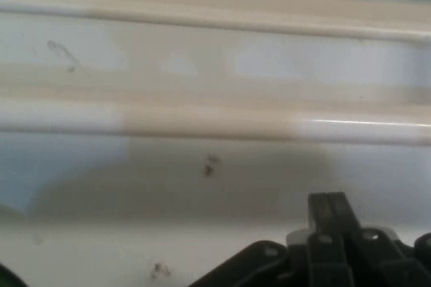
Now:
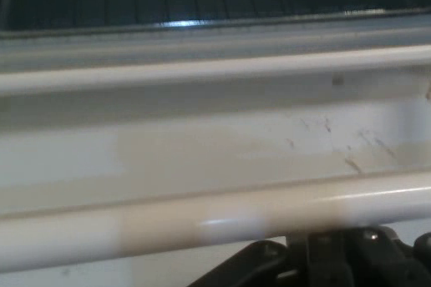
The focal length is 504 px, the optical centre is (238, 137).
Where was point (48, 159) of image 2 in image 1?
out of view
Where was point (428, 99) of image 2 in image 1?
out of view
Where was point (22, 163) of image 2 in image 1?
out of view
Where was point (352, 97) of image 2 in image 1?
out of view
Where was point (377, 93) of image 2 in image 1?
out of view
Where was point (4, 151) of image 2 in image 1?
out of view
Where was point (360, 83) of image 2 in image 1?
out of view
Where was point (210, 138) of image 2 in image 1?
out of view
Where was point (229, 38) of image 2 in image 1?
out of view
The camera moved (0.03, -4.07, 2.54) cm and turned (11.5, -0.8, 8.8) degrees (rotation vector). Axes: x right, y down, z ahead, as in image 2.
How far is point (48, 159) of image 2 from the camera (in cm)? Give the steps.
Same point in image 1: out of view, so can't triangulate
Estimated depth: about 37.0 cm
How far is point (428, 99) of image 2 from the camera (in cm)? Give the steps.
Same point in image 1: out of view, so can't triangulate
Estimated depth: about 43.1 cm
